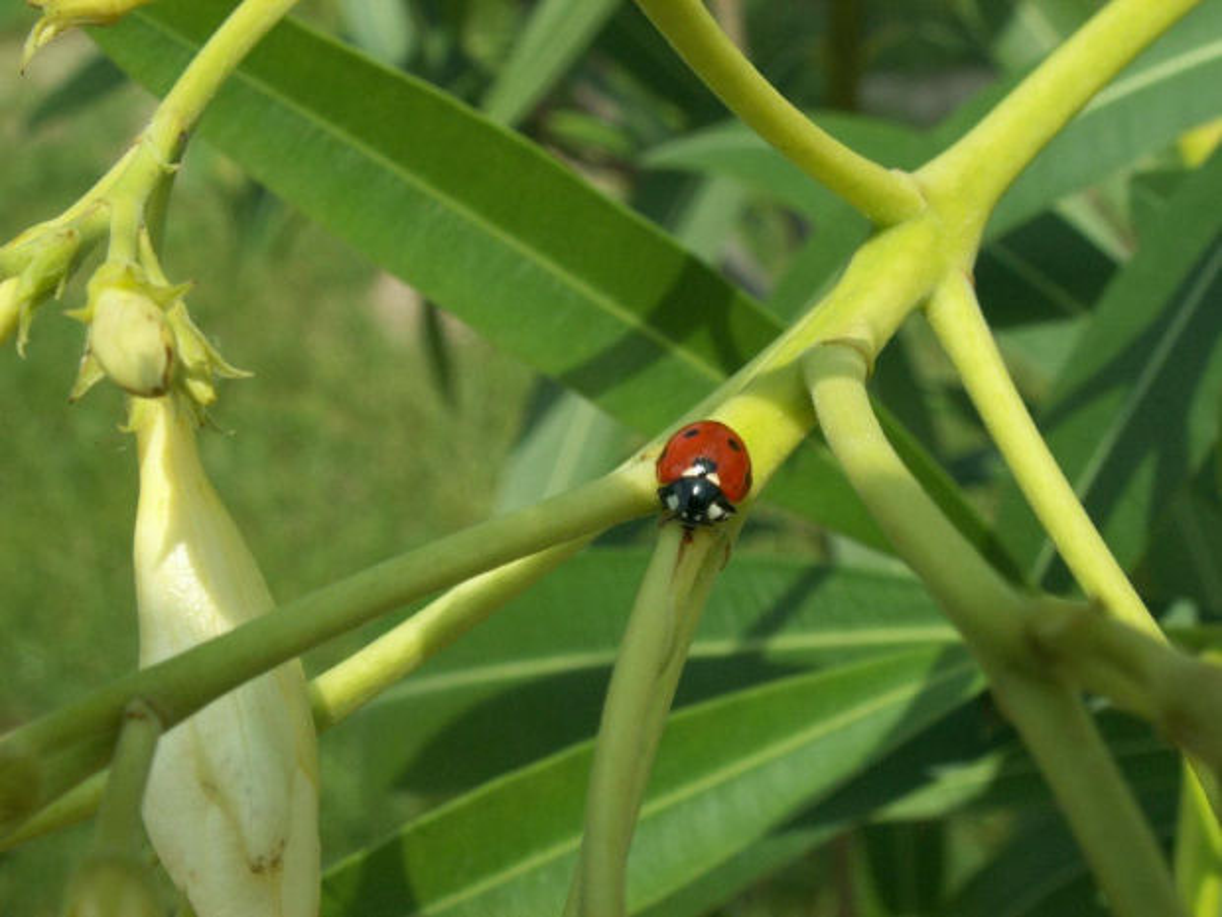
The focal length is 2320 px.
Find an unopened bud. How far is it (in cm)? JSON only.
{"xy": [131, 336], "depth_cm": 13.6}
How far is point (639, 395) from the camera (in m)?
0.212
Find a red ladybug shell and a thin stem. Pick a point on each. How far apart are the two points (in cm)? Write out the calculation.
Red ladybug shell: pixel (708, 456), depth ≈ 14.8 cm
Thin stem: pixel (1029, 452), depth ≈ 15.4 cm
Offset across the image ≈ 2.1 cm
Depth offset = 15.4 − 14.8 = 0.6 cm
Straight-line distance = √(offset across the image² + depth offset²) = √(2.1² + 0.6²) = 2.2 cm
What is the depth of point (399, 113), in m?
0.204
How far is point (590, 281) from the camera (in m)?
0.209
